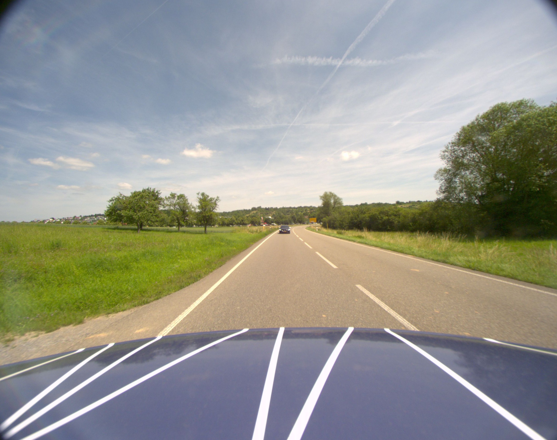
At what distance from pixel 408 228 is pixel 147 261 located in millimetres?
45301

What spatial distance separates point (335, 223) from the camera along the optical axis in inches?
2643

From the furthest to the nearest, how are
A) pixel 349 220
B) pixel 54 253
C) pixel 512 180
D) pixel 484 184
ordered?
1. pixel 349 220
2. pixel 484 184
3. pixel 512 180
4. pixel 54 253

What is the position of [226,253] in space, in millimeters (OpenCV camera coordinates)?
(-2955, 1905, 11611)

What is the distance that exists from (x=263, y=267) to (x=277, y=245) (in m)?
8.20

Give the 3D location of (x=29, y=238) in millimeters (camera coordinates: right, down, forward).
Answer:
(-15162, 1127, 12729)

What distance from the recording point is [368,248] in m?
13.3

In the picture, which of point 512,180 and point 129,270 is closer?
point 129,270

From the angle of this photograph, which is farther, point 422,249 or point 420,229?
point 420,229

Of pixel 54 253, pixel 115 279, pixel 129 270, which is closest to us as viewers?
pixel 115 279

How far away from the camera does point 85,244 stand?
36.6ft

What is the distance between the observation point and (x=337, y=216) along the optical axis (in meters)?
68.8

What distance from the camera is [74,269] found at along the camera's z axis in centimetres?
609

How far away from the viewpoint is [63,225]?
31.3 metres

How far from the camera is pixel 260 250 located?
13125 mm

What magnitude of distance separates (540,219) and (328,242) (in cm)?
2151

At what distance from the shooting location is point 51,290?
5138mm

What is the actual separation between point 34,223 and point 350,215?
2600 inches

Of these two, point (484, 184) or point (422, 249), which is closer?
point (422, 249)

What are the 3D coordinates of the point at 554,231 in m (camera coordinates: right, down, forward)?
(26.88, 1.14, 19.27)

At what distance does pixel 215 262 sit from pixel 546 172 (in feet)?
102

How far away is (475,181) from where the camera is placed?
2763 cm

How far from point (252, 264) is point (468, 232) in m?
36.2
